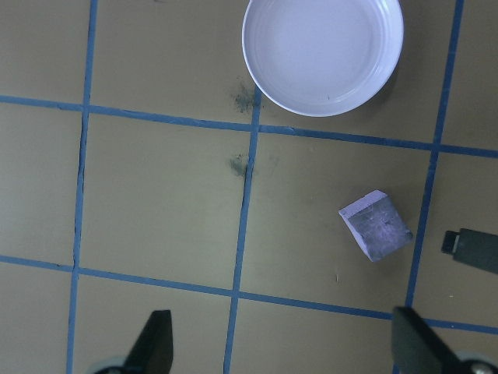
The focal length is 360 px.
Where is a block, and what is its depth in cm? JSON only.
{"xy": [377, 227], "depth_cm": 42.9}
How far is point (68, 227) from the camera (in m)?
0.526
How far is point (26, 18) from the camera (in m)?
0.501
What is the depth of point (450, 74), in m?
0.459
